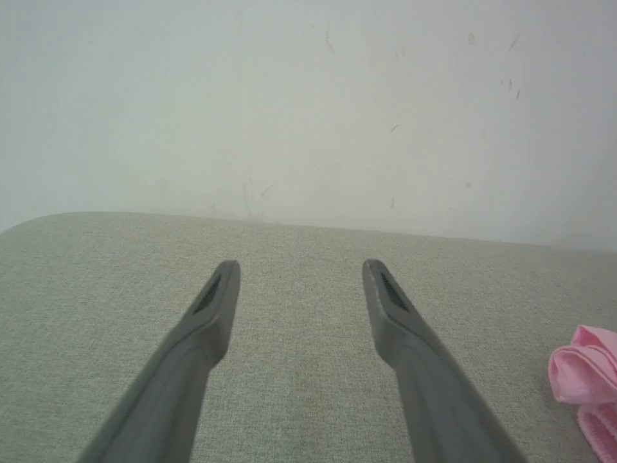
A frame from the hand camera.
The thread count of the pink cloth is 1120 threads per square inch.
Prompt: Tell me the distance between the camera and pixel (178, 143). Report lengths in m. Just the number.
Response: 0.522

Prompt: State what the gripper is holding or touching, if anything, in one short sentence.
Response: The gripper is open and isn't holding anything.

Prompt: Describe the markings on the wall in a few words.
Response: scattered small dark scuffs and scratches

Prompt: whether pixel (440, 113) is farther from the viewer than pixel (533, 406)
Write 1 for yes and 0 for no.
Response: 1

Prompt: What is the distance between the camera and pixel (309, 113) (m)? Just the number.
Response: 0.497

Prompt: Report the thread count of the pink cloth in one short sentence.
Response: The pink cloth has a thread count of 1120 threads per square inch.

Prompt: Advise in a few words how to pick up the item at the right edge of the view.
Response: pinch a raised fold of the fabric gently

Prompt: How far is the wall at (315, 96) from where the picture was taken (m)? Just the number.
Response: 0.483

